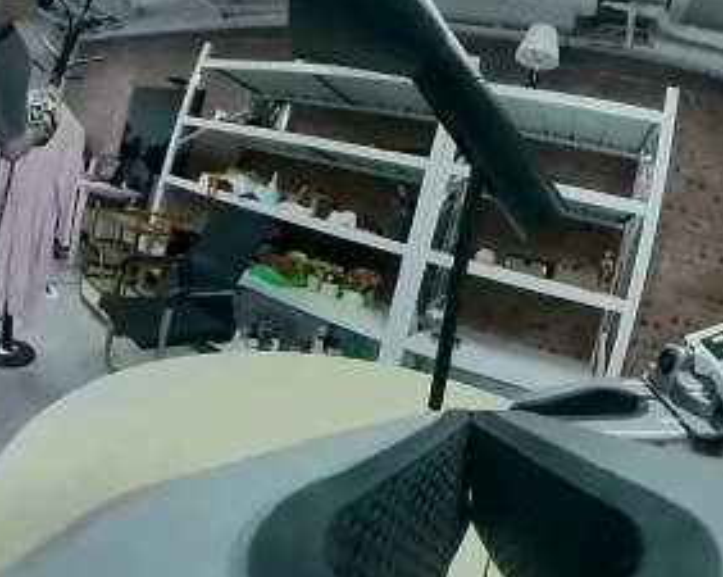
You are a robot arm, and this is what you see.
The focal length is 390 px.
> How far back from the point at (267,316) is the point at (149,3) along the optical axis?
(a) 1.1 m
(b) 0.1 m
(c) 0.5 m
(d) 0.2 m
(a)
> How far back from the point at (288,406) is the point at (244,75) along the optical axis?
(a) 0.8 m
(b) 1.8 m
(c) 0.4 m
(b)
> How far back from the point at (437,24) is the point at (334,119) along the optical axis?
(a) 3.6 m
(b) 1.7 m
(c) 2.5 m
(c)
